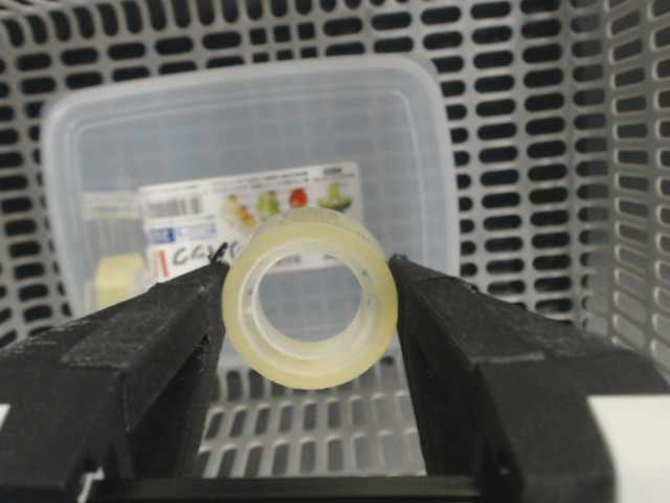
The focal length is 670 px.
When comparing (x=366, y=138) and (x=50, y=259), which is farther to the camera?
(x=50, y=259)

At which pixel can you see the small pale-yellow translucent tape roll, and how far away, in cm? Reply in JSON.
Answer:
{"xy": [308, 298], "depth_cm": 34.6}

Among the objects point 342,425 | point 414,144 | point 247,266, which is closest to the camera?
point 247,266

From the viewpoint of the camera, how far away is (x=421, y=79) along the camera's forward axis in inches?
12.78

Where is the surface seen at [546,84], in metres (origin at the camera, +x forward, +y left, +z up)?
(0.397, -0.134, 0.097)

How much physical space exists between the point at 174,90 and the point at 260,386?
19.8 centimetres

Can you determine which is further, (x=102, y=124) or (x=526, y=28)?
(x=526, y=28)

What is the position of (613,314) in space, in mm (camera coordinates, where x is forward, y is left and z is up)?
(400, -175, -41)

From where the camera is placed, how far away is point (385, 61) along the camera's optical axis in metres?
0.324

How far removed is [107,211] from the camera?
30.9 cm

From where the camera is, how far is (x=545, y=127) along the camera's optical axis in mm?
402

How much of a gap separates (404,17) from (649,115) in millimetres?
146

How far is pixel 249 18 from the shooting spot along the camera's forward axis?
1.279 ft

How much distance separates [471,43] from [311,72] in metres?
0.118

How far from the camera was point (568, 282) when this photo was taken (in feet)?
1.374

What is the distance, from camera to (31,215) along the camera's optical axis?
1.369ft

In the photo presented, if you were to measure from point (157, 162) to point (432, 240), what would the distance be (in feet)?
0.475

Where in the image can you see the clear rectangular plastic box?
(262, 125)

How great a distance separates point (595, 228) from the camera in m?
0.408
